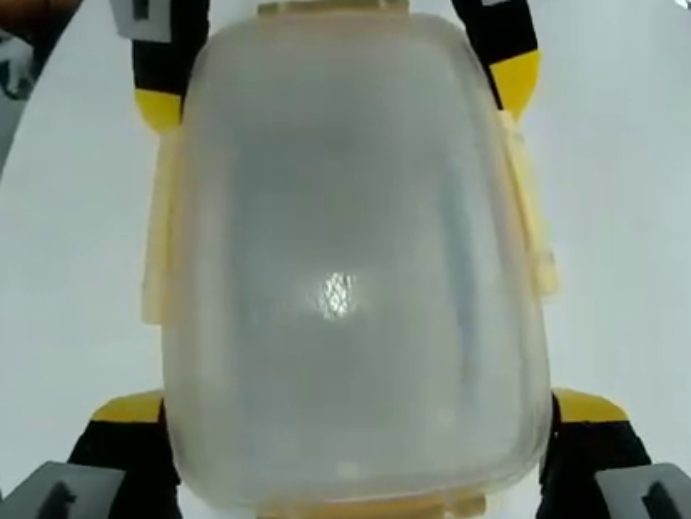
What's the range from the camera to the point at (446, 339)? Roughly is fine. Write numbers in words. Ten centimetres.
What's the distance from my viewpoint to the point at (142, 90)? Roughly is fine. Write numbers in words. Eleven centimetres.
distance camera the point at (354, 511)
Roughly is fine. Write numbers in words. Eight centimetres.
